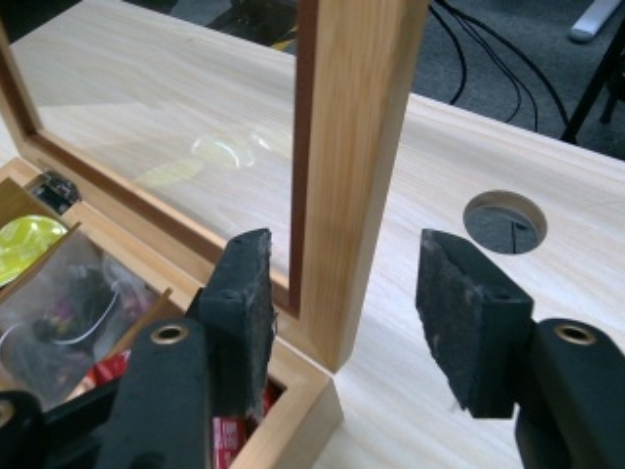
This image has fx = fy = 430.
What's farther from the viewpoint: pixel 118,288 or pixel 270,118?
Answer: Pixel 270,118.
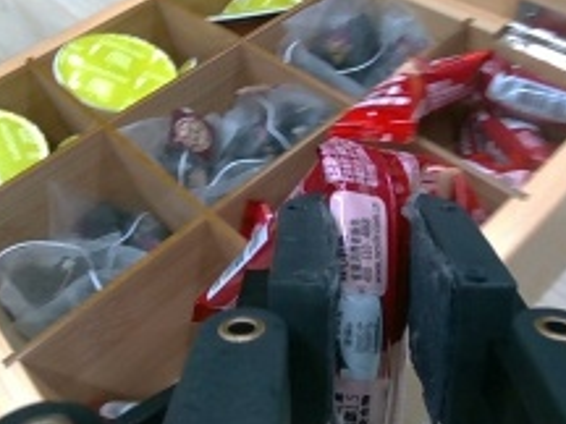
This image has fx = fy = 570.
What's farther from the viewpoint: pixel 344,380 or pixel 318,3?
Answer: Pixel 318,3.
